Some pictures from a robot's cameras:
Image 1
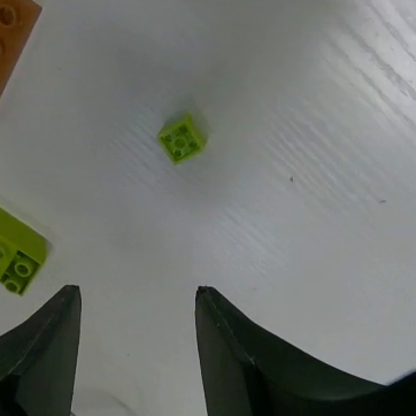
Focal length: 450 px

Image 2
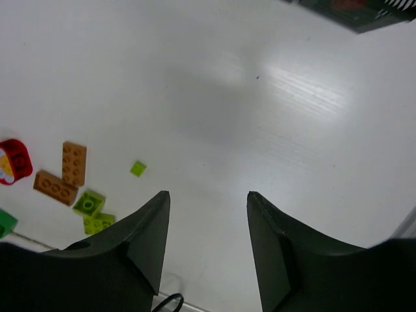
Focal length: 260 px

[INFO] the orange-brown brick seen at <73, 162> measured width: 0.034 metres
